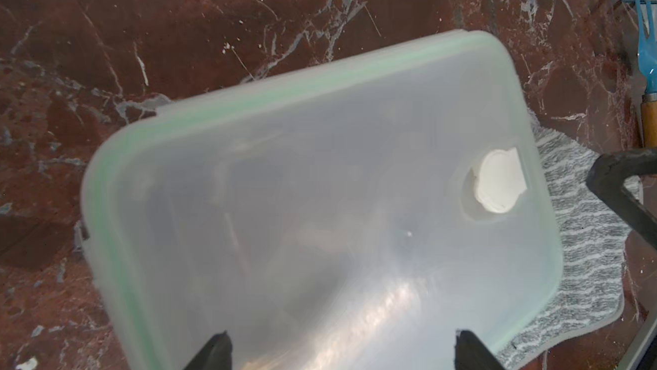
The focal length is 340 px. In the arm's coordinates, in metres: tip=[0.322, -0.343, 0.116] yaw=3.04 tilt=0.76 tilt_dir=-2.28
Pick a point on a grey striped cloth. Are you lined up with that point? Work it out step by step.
Grey striped cloth: at (585, 306)
Spot straight below the gripper: (256, 281)
Gap right in the picture: about 0.287 m
Gap up in the picture: about -0.046 m
Picture right, in the arm's axes = (cos(yaw), sin(yaw)) = (cos(3.04), sin(3.04)) = (-0.995, 0.101)
Picture up, in the arm's axes = (-sin(yaw), cos(yaw)) = (-0.101, -0.995)
Move = gap right * picture right + gap up * picture up = 0.287 * (-0.995, 0.101) + (-0.046) * (-0.101, -0.995) = (-0.281, 0.075) m
New position = tip + move = (0.322, -0.343) + (-0.281, 0.075) = (0.041, -0.268) m
Distance to move = sqrt((-0.281)^2 + 0.075^2) = 0.291 m
Lined up (within 0.02 m)? 0.291 >= 0.02, so no
